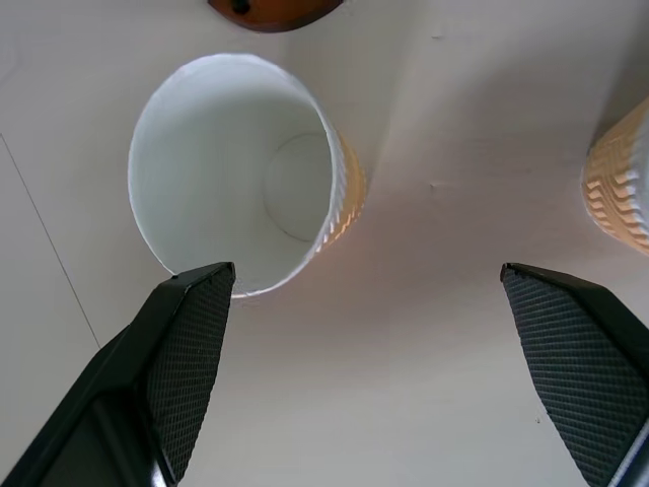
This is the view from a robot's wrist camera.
the spot at pixel [23, 49] observed depth - 24.9 cm.
depth at the spot at pixel [569, 213] - 17.4 cm.
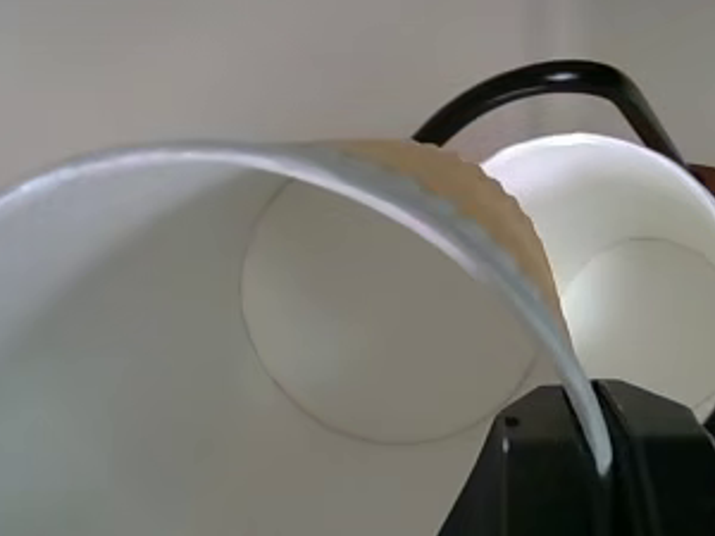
the spot at pixel [616, 499] observed depth - 7.1 cm.
depth at the spot at pixel [210, 313] - 15.5 cm.
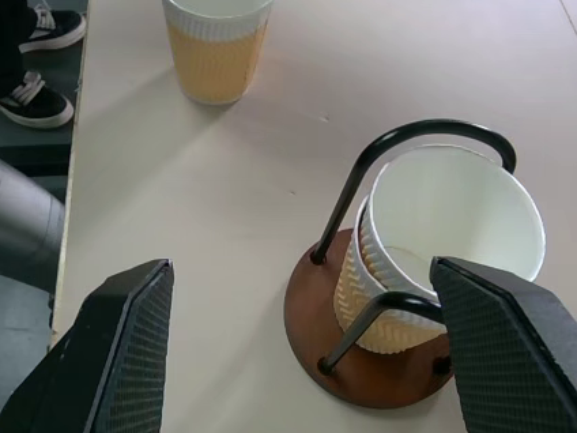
the spot at pixel [319, 297] observed depth - 31.1 cm.
depth at the spot at pixel [90, 61] - 37.4 cm.
